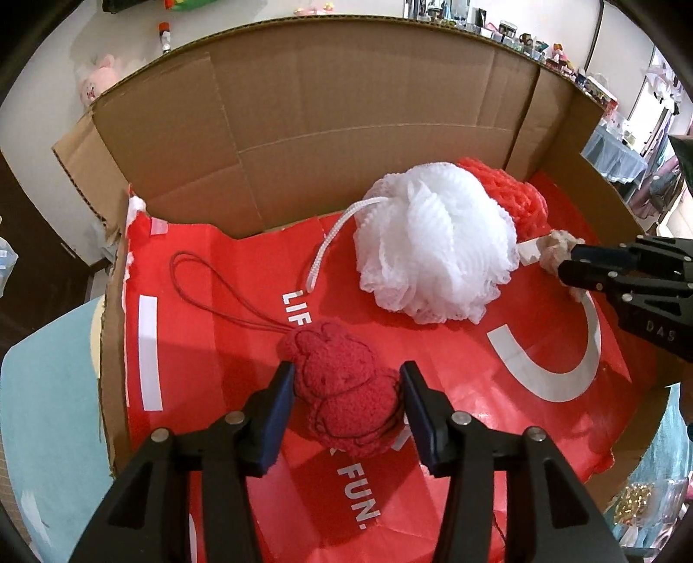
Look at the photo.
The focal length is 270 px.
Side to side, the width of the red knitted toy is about 4.0 cm.
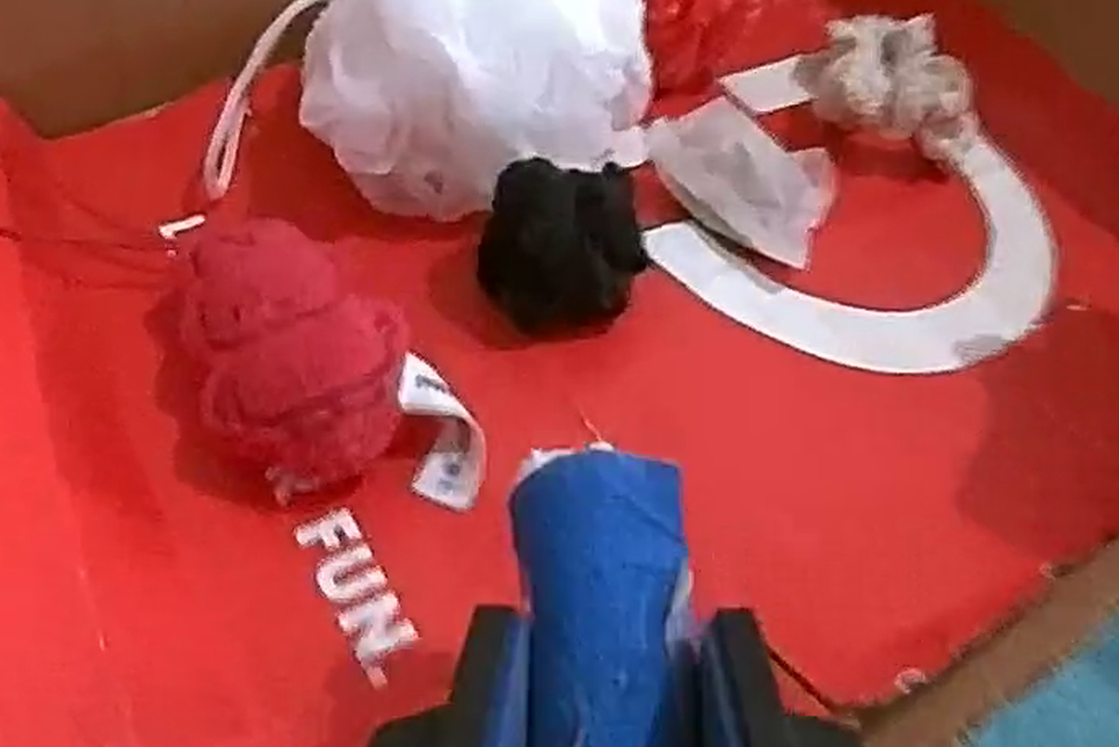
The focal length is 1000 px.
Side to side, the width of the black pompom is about 3.9 cm.
